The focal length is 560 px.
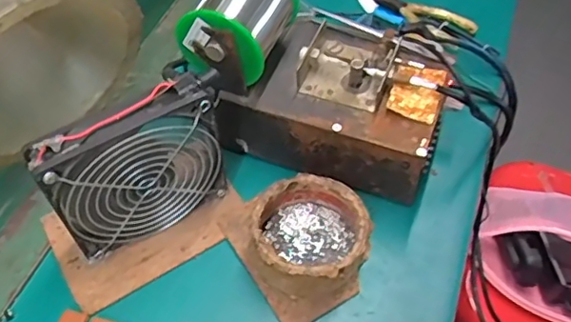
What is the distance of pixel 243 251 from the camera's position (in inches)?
16.77

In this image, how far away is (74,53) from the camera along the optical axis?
47.3 cm

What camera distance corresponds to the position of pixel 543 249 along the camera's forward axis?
655mm

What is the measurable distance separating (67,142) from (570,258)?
59.0 centimetres

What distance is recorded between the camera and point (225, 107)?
1.448 feet

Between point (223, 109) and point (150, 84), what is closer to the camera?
point (223, 109)

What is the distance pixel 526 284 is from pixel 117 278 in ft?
1.619

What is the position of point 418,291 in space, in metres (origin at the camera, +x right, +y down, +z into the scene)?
(0.098, 0.096, 0.409)

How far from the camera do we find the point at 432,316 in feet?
1.304

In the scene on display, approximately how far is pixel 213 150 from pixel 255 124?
0.160 ft

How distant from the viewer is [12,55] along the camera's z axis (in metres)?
0.460

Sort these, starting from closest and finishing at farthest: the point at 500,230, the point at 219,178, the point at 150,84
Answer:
the point at 219,178 → the point at 150,84 → the point at 500,230

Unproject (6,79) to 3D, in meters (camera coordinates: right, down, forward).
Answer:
(-0.230, -0.067, 0.460)

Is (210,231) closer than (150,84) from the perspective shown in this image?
Yes

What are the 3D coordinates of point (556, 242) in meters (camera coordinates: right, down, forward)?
(0.322, 0.097, 0.662)

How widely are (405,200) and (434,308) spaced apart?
8.6cm

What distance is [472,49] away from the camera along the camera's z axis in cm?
54.5

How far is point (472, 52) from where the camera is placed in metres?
0.543

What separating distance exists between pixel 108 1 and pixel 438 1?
2.542 feet

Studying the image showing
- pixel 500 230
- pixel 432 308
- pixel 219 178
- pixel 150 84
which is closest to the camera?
pixel 432 308

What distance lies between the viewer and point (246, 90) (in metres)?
0.432

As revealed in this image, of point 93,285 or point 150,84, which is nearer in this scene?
point 93,285

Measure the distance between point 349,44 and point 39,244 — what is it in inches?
11.71
